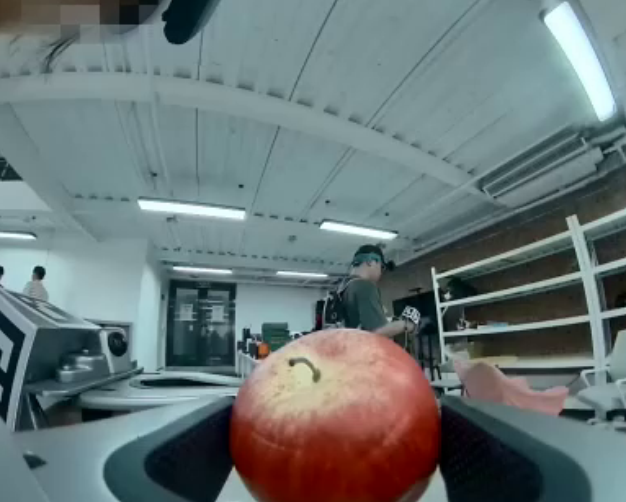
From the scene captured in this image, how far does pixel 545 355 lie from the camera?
201.4cm

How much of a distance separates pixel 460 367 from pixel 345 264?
4.368m

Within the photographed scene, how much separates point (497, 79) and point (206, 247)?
4.977m

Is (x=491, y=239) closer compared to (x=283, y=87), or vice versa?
(x=283, y=87)

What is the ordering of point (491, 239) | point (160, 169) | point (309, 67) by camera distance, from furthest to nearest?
point (491, 239), point (160, 169), point (309, 67)

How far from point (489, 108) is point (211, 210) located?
2.869 meters

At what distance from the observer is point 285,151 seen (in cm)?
238.2

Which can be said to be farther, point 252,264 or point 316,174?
point 252,264

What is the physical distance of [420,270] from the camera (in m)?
4.356

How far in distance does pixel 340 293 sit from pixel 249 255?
409.7 cm

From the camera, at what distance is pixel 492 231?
307.0 centimetres

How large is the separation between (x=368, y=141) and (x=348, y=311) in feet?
5.048

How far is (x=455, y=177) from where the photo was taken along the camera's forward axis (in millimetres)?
2491

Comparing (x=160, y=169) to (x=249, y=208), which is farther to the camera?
(x=249, y=208)

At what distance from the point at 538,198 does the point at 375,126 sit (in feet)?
7.643

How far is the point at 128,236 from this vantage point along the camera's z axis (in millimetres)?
3971

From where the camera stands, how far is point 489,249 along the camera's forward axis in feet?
10.134

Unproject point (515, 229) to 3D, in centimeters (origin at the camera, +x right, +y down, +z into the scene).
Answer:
(273.2, -34.5, 273.3)

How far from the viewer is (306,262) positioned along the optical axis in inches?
216.87

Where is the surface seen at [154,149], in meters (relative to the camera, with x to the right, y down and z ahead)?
(-1.585, -1.027, 2.207)

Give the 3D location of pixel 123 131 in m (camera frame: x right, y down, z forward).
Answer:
(-1.763, -1.129, 1.922)

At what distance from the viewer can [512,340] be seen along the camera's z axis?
2.448 m

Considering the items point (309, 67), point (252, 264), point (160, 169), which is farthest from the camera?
point (252, 264)
